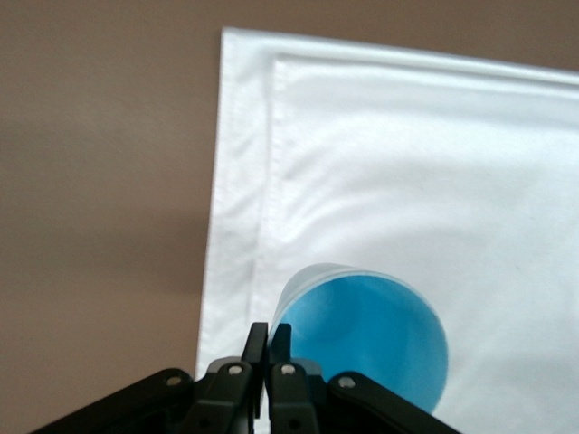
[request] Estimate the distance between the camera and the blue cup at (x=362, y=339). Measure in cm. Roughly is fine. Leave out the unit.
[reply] 21
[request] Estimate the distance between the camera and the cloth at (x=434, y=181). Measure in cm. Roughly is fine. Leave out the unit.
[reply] 31
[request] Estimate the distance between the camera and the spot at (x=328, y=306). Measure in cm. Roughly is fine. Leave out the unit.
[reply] 22
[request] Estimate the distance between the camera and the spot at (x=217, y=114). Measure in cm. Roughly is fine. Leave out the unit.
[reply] 29
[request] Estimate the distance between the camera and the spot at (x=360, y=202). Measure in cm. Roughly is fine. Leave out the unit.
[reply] 31
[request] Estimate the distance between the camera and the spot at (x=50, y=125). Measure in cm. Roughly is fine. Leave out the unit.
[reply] 29
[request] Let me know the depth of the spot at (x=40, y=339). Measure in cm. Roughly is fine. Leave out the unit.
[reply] 33
